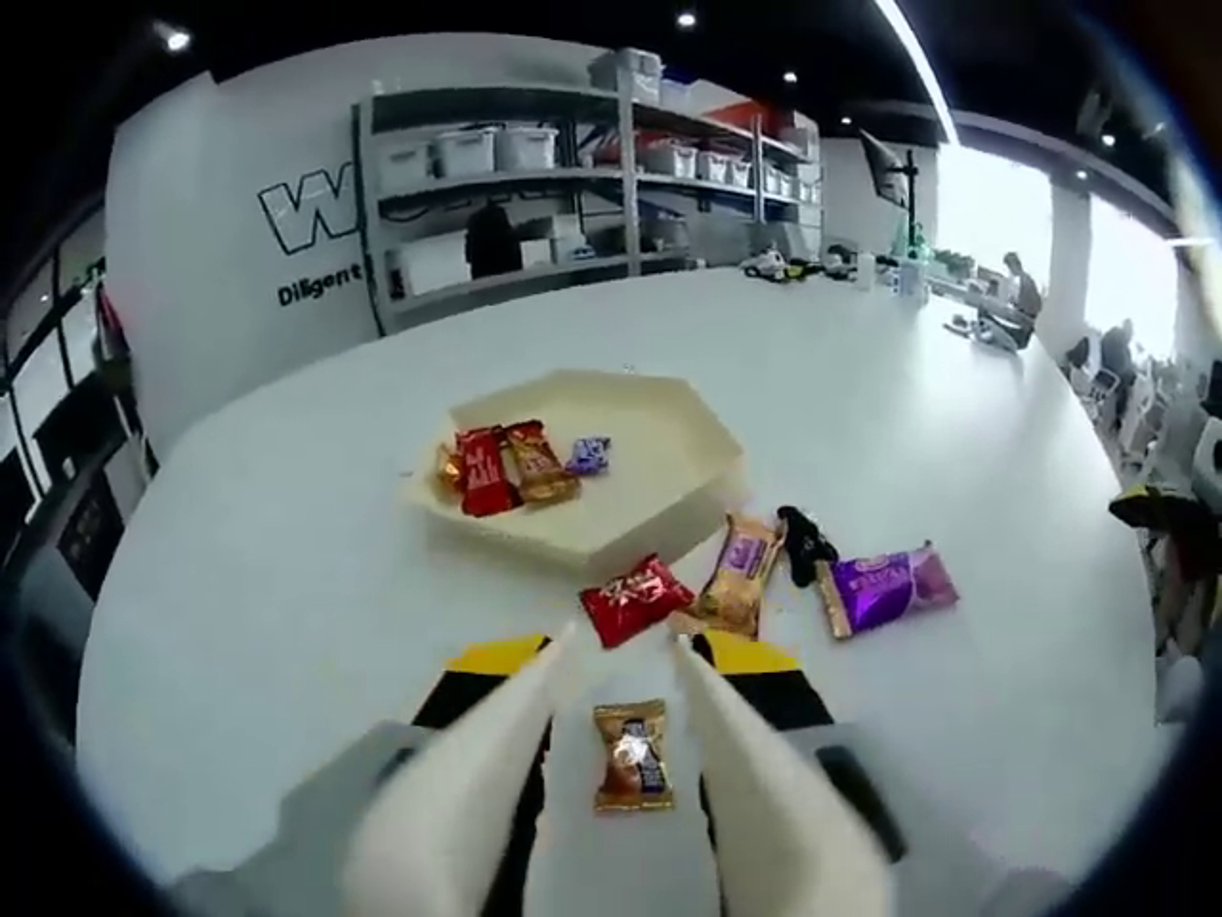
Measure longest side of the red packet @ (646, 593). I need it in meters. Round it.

The longest side of the red packet @ (646, 593) is approximately 0.04 m.

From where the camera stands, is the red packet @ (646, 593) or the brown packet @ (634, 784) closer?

Of the red packet @ (646, 593) and the brown packet @ (634, 784), the camera is closer to the brown packet.

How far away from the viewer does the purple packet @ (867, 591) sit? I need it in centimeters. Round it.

The estimated depth of the purple packet @ (867, 591) from the camera is 15 cm.

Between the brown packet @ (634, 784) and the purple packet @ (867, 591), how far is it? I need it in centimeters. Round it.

In the real scene, the purple packet @ (867, 591) and the brown packet @ (634, 784) are separated by 13 cm, point to point.

